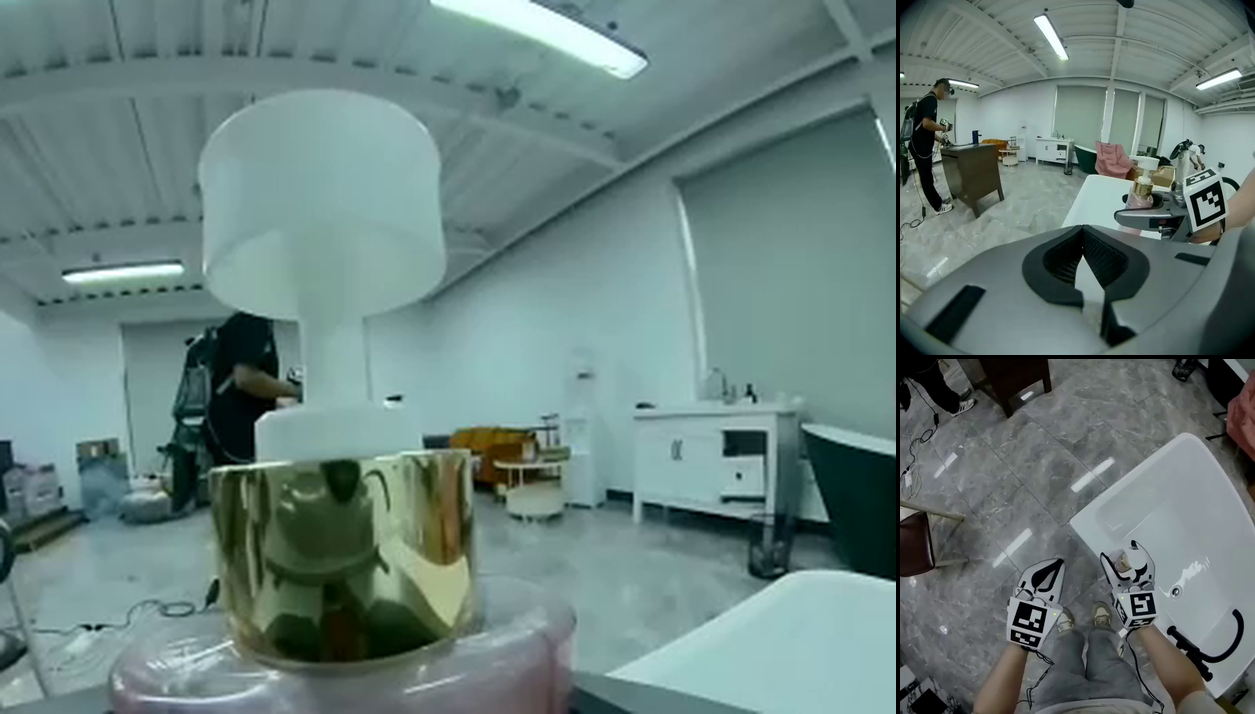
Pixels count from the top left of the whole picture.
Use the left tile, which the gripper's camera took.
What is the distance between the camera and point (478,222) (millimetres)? ~4418 mm
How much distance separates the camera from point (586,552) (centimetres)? ~209.6 cm
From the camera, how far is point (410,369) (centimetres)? ~540.7 cm
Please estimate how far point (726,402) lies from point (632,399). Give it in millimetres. ~824 mm
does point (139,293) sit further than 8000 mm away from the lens no
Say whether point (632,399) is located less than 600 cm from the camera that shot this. yes
